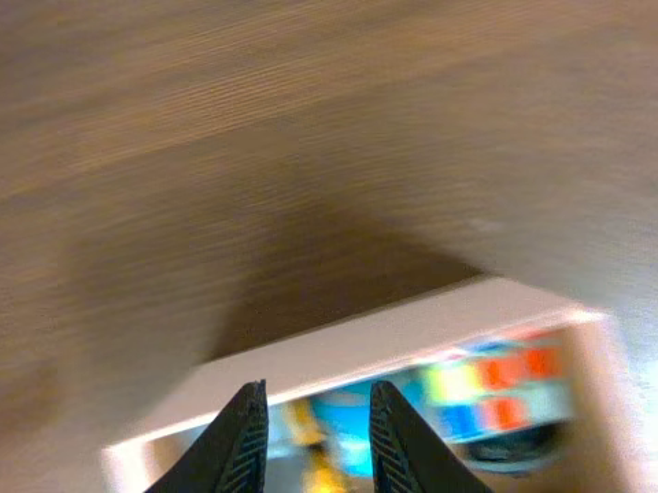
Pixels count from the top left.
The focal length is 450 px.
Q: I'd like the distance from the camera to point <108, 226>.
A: 27.2 cm
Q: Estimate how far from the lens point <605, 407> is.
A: 17.9 cm
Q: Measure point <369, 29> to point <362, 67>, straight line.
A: 2.3 cm
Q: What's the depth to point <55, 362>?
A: 27.7 cm
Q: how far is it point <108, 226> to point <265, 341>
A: 12.0 cm
